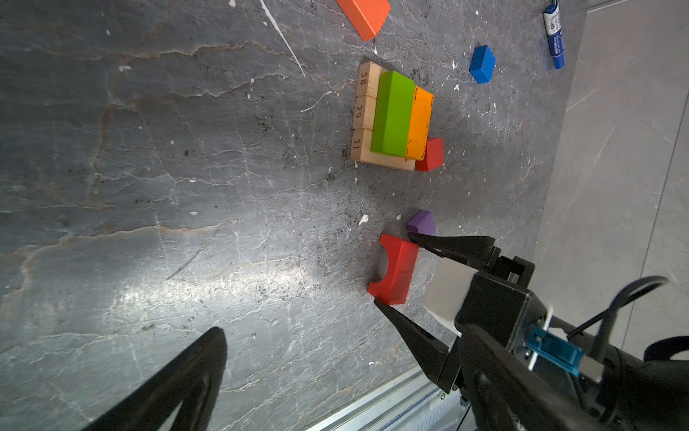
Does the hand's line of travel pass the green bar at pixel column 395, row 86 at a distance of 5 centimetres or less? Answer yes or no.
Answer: No
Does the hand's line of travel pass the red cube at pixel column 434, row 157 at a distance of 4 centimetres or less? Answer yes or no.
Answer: No
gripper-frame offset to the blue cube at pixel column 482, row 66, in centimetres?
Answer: 17.4 centimetres right, 9.5 centimetres up and 27.3 centimetres forward
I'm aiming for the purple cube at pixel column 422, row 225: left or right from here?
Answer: Right
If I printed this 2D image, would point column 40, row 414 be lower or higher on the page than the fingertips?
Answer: Lower
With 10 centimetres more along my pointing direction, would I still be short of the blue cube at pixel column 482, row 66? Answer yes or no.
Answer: Yes
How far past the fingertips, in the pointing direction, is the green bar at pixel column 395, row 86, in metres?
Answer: 0.152 metres
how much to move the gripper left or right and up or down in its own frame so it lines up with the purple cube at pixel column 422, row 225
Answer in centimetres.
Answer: 9.1 centimetres right and 5.5 centimetres down
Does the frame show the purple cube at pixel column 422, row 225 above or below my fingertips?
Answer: Above
